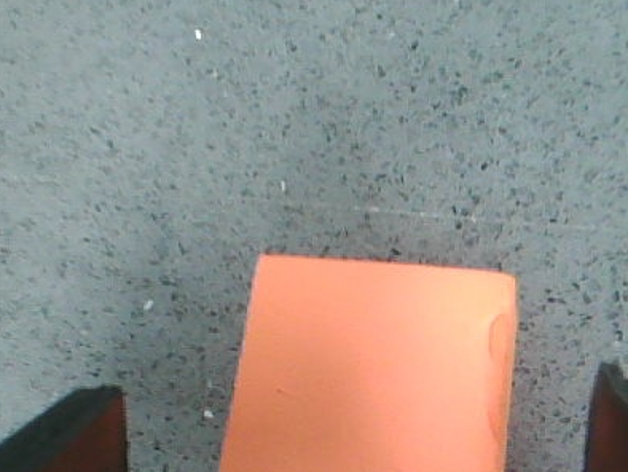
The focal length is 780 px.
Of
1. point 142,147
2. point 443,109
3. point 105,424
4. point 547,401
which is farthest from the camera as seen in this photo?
point 142,147

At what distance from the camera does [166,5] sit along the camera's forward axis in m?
0.292

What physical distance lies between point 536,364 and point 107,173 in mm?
158

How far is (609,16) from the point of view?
250mm

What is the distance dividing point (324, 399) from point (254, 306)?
0.028m

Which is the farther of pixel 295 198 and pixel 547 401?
pixel 295 198

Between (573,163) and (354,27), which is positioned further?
(354,27)

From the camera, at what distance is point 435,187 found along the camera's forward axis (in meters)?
0.247

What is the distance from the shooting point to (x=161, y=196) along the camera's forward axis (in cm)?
26.9

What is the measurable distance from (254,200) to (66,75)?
0.091 meters

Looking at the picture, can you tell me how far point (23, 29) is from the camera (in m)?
0.304

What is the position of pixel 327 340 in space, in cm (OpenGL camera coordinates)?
(0.3, -2.4, -17.8)

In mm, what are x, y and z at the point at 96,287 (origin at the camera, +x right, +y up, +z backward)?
(-72, -17, -264)

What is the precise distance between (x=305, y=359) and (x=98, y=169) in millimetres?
134

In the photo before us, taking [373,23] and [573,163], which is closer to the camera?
[573,163]

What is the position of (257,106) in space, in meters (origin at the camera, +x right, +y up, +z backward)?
(-0.019, 0.045, -0.271)

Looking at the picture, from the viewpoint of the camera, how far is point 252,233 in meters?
0.257

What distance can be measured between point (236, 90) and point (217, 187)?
36 millimetres

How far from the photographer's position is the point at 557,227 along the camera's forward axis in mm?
234

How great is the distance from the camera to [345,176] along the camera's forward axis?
25.6 centimetres

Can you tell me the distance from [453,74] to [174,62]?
10.0cm

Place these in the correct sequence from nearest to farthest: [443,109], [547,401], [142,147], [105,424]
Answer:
[105,424] < [547,401] < [443,109] < [142,147]

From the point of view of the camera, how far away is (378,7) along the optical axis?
27.1cm
